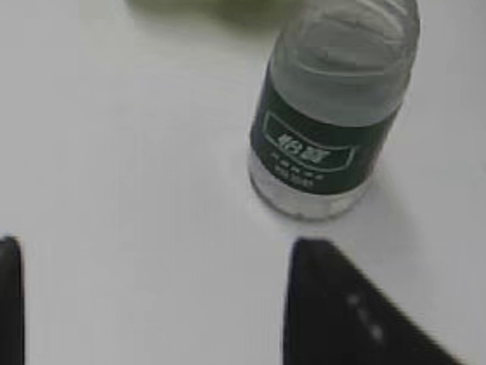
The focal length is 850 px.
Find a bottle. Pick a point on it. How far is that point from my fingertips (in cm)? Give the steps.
Where the fingertips would meet: pixel (153, 323), depth: about 12.0 cm
Bottle: pixel (339, 63), depth: about 33.9 cm
Ahead = object depth - fingertip depth = 33.9 - 12.0 = 21.9 cm
Right of the fingertips: about 7.9 cm
Down from the fingertips: about -3.8 cm
Total distance = sqrt(ahead^2 + right^2 + down^2) = sqrt(21.9^2 + 7.9^2 + (-3.8)^2) = 23.6 cm
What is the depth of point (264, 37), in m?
0.50
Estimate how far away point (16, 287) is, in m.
0.11
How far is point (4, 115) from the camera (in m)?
0.45
